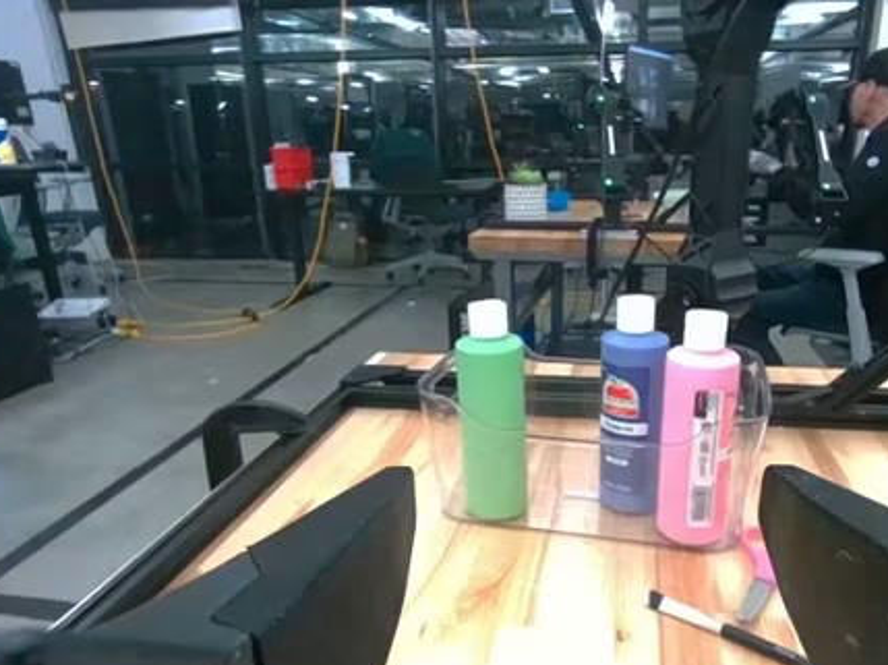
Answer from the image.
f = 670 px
Question: A sideways reach starts at the blue bottle at <638, 344> and ends at the green bottle at <489, 349>. Which image direction is that, right or left?
Answer: left

Question: If this image were displayed normally, would the blue bottle at <638, 344> show up on the right or left half?
Answer: right

Question: Moving leftward in the image from the pink bottle at <702, 376>, is the gripper heading away from or toward the green bottle at <489, 349>?
Answer: toward

